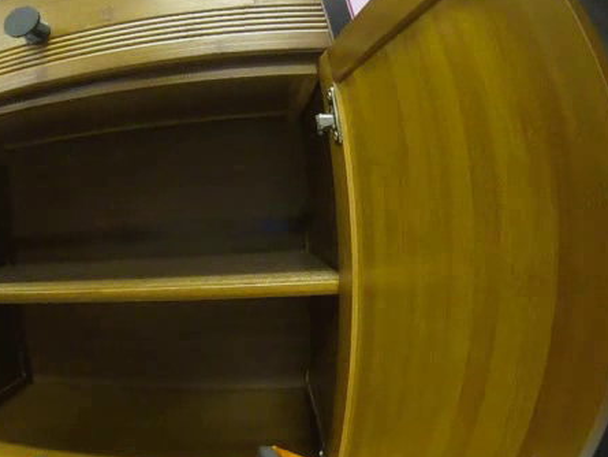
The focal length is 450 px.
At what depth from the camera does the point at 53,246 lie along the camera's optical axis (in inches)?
27.85

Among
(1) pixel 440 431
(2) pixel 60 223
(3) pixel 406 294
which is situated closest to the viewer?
(1) pixel 440 431

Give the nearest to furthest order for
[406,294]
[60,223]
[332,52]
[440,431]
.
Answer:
1. [440,431]
2. [406,294]
3. [332,52]
4. [60,223]

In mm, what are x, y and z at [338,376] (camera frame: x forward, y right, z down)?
(405, 41, 159)

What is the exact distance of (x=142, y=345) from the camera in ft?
2.482

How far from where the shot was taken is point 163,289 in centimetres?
38.4

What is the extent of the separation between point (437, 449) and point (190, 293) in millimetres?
267

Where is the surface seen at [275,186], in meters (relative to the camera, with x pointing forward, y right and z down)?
(0.762, -0.048, -0.082)

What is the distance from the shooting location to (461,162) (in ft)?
0.669

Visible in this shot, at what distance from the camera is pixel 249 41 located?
37.6 centimetres

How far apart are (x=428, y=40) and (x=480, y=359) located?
0.175m

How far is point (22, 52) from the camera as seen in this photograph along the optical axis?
351mm

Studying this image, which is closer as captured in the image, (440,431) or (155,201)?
(440,431)

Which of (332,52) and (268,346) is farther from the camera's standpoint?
(268,346)

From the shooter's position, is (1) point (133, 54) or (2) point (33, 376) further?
(2) point (33, 376)

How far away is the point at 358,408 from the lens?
1.157ft

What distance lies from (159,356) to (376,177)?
25.01 inches

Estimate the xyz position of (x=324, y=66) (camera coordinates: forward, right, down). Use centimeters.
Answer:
(37.7, 3.0, -16.5)

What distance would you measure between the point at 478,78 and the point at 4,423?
767mm

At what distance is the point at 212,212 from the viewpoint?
747 mm

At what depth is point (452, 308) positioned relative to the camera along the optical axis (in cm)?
21.8

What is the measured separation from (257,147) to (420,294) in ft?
1.822

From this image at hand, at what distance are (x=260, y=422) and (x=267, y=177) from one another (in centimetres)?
46.3
